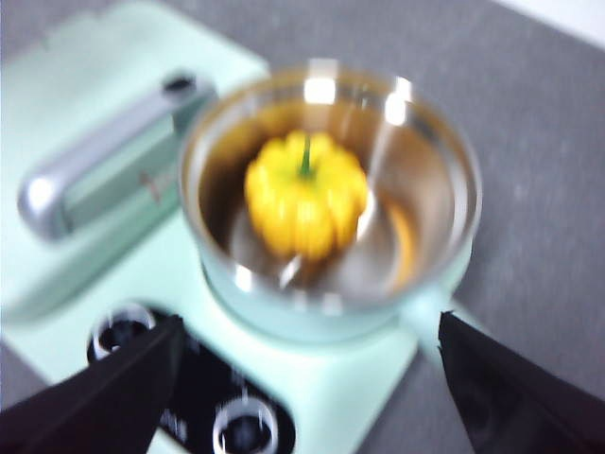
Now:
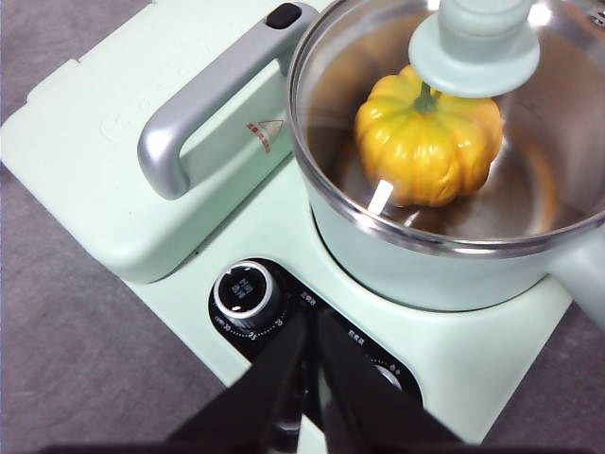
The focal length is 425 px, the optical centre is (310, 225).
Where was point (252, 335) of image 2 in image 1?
hidden
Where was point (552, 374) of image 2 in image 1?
[408, 401]
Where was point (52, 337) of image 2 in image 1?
out of view
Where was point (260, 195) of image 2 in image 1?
[149, 243]
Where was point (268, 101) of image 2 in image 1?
[161, 155]
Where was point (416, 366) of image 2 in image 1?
[293, 406]
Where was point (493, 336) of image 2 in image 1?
[359, 373]
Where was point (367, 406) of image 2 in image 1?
on the gripper
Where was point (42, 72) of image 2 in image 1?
out of view
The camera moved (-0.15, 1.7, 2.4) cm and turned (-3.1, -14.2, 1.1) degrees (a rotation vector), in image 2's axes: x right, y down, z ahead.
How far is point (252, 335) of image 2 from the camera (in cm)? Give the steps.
Match in image 1: hidden, so can't triangulate
Depth ≈ 23.8 cm
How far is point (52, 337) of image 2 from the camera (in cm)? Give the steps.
Match in image 1: out of view, so can't triangulate
Depth ≈ 31.8 cm
